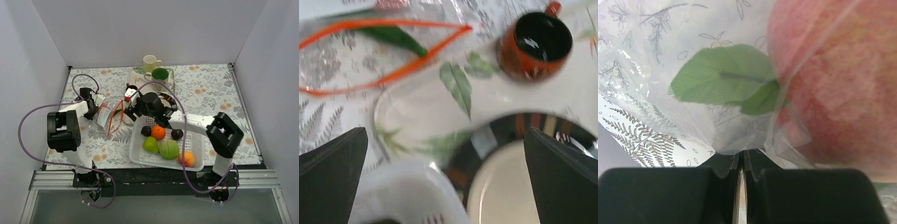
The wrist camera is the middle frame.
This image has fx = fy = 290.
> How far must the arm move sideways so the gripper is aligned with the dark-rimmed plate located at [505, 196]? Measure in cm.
right by 6.3 centimetres
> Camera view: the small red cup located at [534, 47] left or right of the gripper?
right
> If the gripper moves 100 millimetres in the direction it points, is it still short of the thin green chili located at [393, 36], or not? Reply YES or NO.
YES
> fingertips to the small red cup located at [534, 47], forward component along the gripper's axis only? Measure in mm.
roughly 203 millimetres
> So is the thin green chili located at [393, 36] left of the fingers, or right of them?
left
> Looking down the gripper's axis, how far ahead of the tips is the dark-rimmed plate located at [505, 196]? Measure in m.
roughly 0.032 metres
